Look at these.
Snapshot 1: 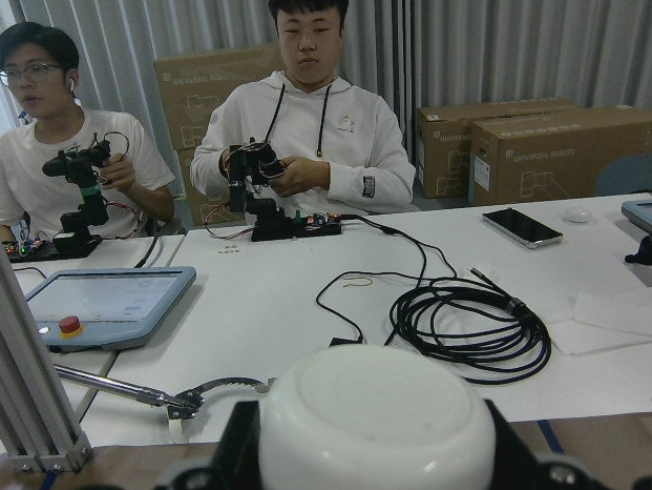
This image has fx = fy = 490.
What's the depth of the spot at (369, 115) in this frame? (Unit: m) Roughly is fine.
1.4 m, roughly.
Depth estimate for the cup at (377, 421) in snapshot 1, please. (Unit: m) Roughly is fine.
Roughly 0.1 m from the viewpoint.
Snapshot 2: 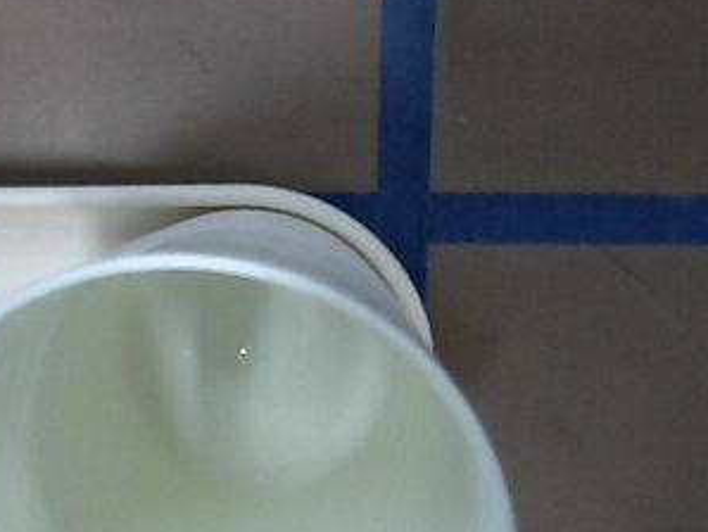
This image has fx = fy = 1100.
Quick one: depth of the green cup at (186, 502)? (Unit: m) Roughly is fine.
Looks like 0.2 m.
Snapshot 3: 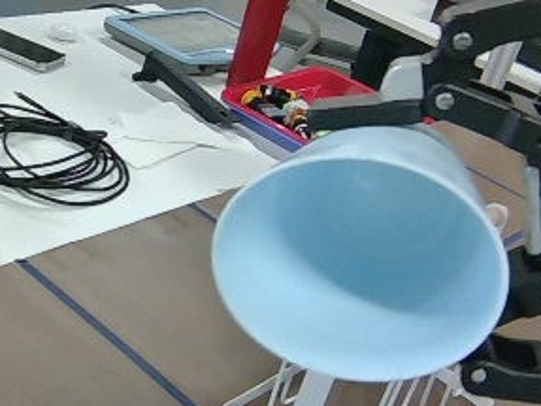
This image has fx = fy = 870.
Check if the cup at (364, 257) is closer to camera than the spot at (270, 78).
yes
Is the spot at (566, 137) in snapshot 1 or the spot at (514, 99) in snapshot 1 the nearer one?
Looks like the spot at (566, 137) in snapshot 1.
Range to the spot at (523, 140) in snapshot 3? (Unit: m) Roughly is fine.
Close to 0.3 m.
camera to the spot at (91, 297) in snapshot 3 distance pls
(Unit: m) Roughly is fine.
It's 0.8 m away.
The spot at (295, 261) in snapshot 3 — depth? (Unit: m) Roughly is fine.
0.3 m or so.
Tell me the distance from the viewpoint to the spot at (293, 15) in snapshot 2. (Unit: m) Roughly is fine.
The spot at (293, 15) in snapshot 2 sits about 0.2 m away.
